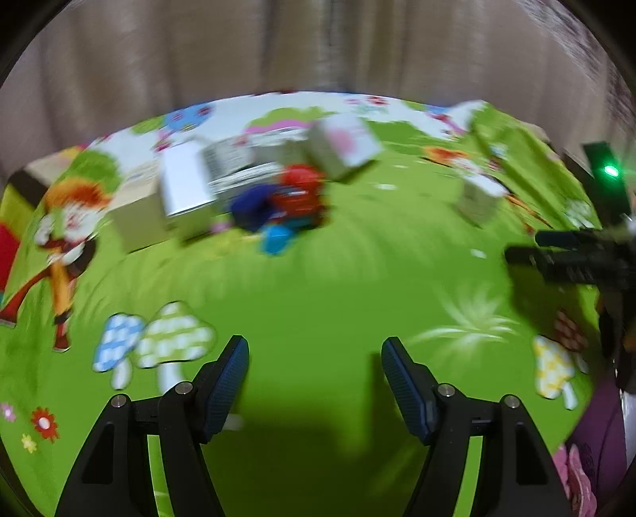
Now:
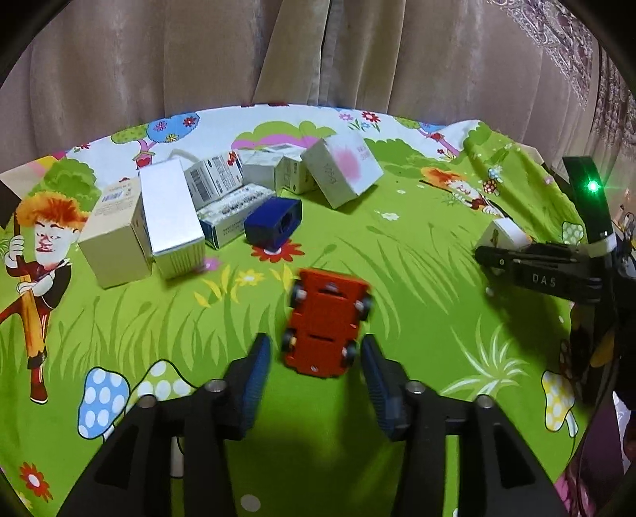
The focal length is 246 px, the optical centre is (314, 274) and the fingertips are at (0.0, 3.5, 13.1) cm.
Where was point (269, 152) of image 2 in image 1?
[277, 134]
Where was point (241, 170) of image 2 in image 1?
[250, 150]
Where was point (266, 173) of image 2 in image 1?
[272, 152]
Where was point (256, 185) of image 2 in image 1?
[263, 162]
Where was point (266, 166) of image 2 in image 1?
[272, 146]
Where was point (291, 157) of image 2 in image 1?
[296, 137]
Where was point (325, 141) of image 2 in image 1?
[322, 122]
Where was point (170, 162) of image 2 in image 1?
[186, 144]
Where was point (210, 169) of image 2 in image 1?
[222, 149]
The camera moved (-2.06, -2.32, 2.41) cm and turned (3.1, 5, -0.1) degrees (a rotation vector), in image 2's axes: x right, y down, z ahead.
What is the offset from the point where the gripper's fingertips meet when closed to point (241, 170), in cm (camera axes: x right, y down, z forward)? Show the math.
Same point in image 1: (250, 150)
Lens distortion: too large to triangulate
Depth ≈ 22.8 cm
Right of the camera ≈ -7.5 cm
Down from the camera ≈ -10.6 cm
Offset = (right, down, depth) − fingertips = (-7.5, -10.6, 22.8) − (0.0, 3.5, 13.1) = (-7.5, -14.1, 9.7) cm
If I closed now, would that point be between the fingertips? no
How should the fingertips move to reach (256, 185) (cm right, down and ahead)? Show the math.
Same point in image 1: (263, 162)
Lens distortion: too large to triangulate
Depth ≈ 22.1 cm
Right of the camera ≈ -5.6 cm
Down from the camera ≈ -8.6 cm
Offset = (right, down, depth) − fingertips = (-5.6, -8.6, 22.1) − (0.0, 3.5, 13.1) = (-5.6, -12.1, 9.0) cm
If I closed now, would that point be between the fingertips? no
